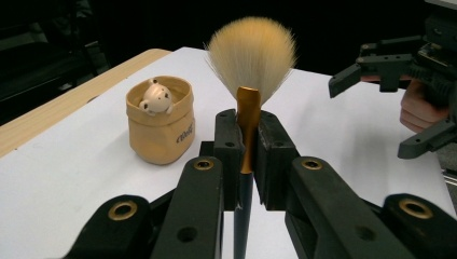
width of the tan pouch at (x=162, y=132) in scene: 72 mm
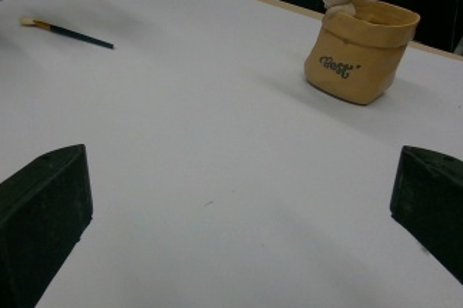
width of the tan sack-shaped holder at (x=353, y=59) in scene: 72 mm
